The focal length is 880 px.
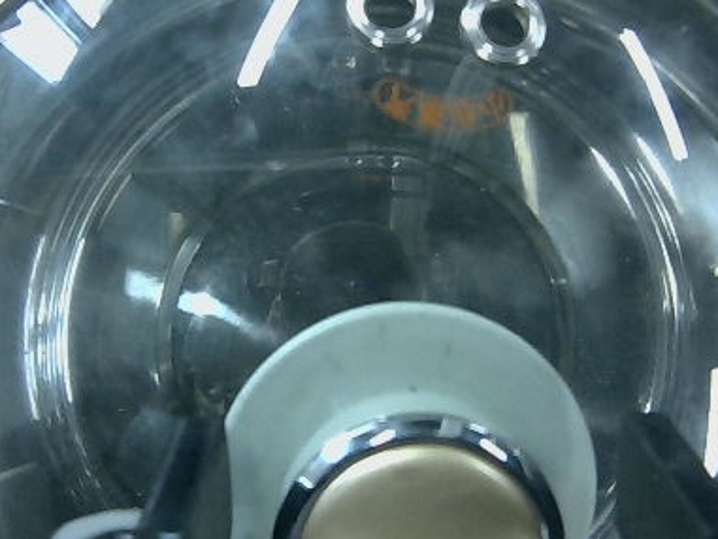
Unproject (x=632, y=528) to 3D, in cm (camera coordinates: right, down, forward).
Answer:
(4.4, 4.2, 14.3)

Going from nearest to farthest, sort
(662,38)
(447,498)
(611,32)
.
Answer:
(447,498) < (611,32) < (662,38)

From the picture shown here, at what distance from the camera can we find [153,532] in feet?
0.370

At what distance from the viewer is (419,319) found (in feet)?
0.494

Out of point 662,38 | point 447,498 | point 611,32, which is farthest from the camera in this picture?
point 662,38

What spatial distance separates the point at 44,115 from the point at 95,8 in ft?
0.080

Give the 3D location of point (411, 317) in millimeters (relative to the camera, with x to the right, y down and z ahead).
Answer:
(9, 8, 151)

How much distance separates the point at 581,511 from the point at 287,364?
0.186 ft

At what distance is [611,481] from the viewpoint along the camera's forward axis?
8.08 inches

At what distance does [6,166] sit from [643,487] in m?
0.136

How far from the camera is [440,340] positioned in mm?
149

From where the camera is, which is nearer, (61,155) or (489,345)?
(489,345)

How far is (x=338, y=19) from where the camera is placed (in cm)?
14.5

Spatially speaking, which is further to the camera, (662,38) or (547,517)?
(662,38)

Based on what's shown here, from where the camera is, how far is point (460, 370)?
146 mm

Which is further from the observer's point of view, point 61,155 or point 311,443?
point 61,155

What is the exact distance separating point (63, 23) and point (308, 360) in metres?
0.085

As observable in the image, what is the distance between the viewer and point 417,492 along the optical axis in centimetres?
13.1

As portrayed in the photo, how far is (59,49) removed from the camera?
0.177 m

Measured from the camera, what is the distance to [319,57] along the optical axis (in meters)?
0.142

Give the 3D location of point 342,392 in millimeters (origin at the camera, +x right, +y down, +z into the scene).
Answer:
(-3, 20, 145)

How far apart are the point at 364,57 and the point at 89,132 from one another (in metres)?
0.071

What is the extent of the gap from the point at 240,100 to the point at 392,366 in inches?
1.96
